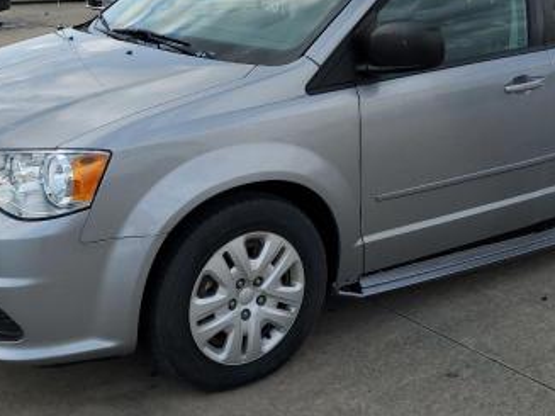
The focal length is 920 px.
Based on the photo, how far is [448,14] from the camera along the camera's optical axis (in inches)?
150

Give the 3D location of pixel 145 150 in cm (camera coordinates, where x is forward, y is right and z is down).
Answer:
(303, -43, -19)

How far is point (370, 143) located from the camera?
3.53 m

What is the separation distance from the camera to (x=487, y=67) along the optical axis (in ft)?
12.8

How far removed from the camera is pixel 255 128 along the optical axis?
3.23m

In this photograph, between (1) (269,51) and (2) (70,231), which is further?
(1) (269,51)

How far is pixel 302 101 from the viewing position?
3.35m

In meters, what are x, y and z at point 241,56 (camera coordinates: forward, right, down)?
(3.51, -0.14, -0.58)

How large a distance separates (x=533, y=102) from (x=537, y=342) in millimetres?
1060

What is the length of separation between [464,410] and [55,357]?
55.7 inches

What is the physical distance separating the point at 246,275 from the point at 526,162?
155cm

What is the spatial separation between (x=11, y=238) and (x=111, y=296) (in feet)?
1.21

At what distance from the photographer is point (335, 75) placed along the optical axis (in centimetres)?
344

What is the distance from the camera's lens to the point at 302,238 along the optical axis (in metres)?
3.40

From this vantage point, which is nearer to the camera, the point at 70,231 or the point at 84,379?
the point at 70,231

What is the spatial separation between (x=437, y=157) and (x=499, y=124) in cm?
39

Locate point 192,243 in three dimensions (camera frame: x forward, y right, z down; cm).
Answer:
(313, -28, 12)

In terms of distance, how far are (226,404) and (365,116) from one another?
1.18 metres

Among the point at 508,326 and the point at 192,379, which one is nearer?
the point at 192,379

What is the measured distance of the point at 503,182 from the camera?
4.07 metres

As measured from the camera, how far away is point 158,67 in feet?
11.5
